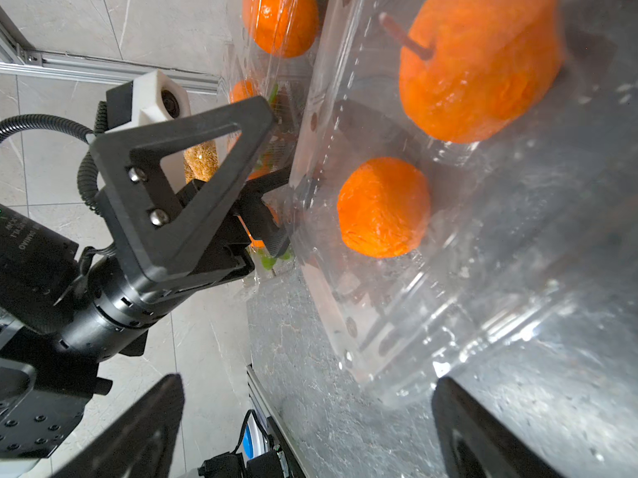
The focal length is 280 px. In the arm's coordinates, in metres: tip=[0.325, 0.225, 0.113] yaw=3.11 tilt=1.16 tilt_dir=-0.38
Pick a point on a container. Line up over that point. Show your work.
Container: at (576, 205)
Going straight down, the gripper lands at: (500, 328)
Offset right in the picture ≈ 0.023 m
Offset up in the picture ≈ 0.058 m
Picture right, in the arm's axes = (cos(yaw), sin(yaw)) = (cos(3.11), sin(3.11)) = (-1.000, 0.032)
Picture up, in the arm's axes = (-sin(yaw), cos(yaw)) = (-0.032, -1.000)
Move = offset right × picture right + offset up × picture up = 0.023 × (-1.000, 0.032) + 0.058 × (-0.032, -1.000) = (-0.025, -0.057) m
New position = tip + move = (0.325, 0.225) + (-0.025, -0.057) = (0.300, 0.168) m
Distance to move = √((-0.025)² + (-0.057)²) = 0.062 m
Lined up to begin with (within 0.02 m)? 0.062 ≥ 0.02, so no
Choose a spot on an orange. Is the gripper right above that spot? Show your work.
Orange: at (385, 200)
Going straight down, the gripper lands at: (500, 328)
Offset right in the picture ≈ -0.040 m
Offset up in the picture ≈ 0.057 m
Picture right, in the arm's axes = (cos(yaw), sin(yaw)) = (cos(3.11), sin(3.11)) = (-1.000, 0.032)
Picture up, in the arm's axes = (-sin(yaw), cos(yaw)) = (-0.032, -1.000)
Move = offset right × picture right + offset up × picture up = -0.040 × (-1.000, 0.032) + 0.057 × (-0.032, -1.000) = (0.038, -0.058) m
New position = tip + move = (0.325, 0.225) + (0.038, -0.058) = (0.363, 0.167) m
Distance to move = √(0.038² + (-0.058)²) = 0.069 m
Lined up (within 0.02 m)? 0.069 ≥ 0.02, so no
